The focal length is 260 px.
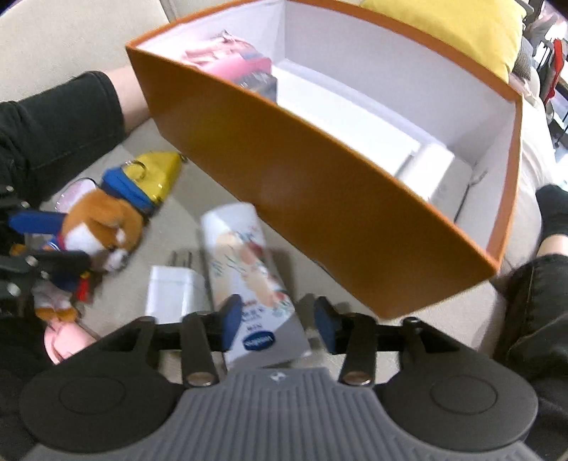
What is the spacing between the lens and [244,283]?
158 millimetres

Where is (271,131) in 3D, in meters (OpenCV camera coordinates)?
(-0.005, -0.049, 0.113)

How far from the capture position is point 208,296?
18.4 centimetres

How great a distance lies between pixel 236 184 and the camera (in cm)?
19.6

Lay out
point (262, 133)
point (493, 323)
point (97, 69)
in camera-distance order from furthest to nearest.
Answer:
point (97, 69) → point (493, 323) → point (262, 133)

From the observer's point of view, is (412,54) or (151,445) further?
(412,54)

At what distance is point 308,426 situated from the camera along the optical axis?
1.64 inches

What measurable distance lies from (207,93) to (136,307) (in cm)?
15.9

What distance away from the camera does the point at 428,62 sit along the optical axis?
192 millimetres

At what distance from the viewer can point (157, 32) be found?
0.539 feet

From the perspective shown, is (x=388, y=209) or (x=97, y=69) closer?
(x=388, y=209)

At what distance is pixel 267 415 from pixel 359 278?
125mm

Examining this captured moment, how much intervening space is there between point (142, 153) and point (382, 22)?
0.29m

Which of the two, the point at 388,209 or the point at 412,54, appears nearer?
the point at 388,209

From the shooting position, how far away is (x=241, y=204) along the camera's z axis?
0.18m

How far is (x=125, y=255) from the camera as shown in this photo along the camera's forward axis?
7.54 inches

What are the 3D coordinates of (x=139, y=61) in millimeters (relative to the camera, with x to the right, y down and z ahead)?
(-109, -137, 149)

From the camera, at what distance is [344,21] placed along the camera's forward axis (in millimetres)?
216

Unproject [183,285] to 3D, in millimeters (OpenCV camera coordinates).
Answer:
(-61, 29, 156)

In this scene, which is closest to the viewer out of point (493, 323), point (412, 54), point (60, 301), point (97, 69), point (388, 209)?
point (388, 209)

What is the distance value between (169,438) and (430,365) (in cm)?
6.4

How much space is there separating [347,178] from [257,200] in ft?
0.32

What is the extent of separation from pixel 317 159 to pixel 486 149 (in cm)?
23.9
